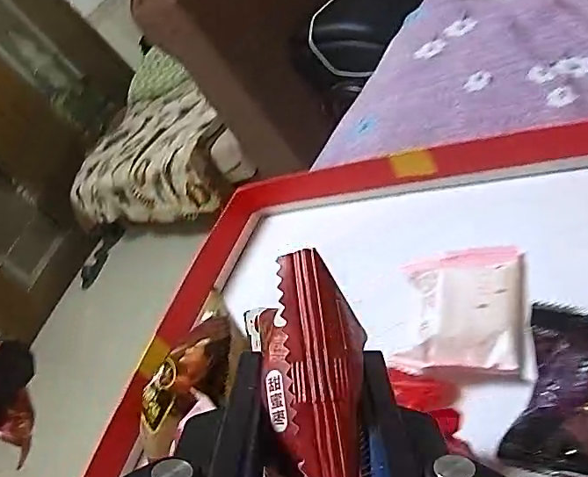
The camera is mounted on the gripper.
I need to know which is nearer the camera, the spot at (24, 63) or the spot at (352, 173).
=> spot at (352, 173)
Estimate the distance between the camera and the spot at (352, 67). In centimetres, please.
=> 134
What's the 3D distance the spot at (352, 173) to the spot at (551, 15)? In centimetres, please.
=> 20
Check whether the spot at (240, 140) lies at a greater depth than the spot at (551, 15). Write 1 for yes and 0 for no.
=> 1
Is the separation between the spot at (542, 423) and the camera under 40 cm? Write 1 for yes and 0 for no.
=> 1
